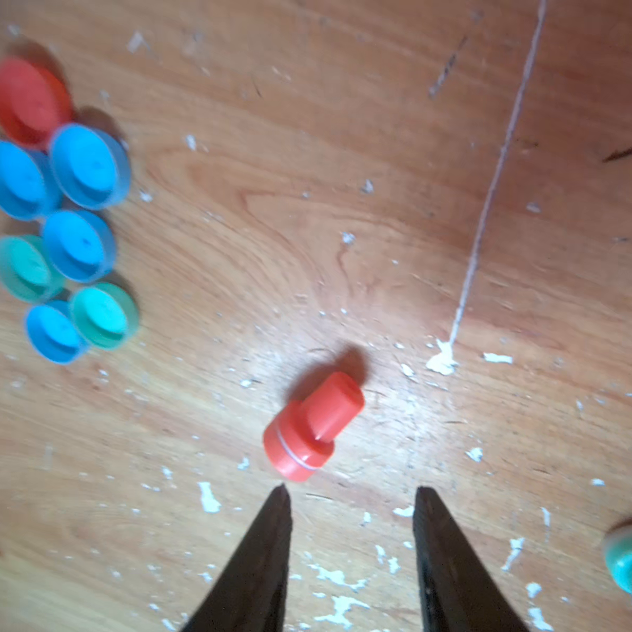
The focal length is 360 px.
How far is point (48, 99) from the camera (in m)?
0.12
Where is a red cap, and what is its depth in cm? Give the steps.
Position in the image: (29, 97)
Endpoints: (0, 126), (53, 73)
Span in pixels = √((53 - 0)² + (126 - 73)²) = 75 px
Physical span ≈ 2.8 cm
Depth = focal length × physical span / span in pixels = 360 × 2.8 / 75 = 13.4 cm
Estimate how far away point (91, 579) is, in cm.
22.5
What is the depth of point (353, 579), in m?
0.19
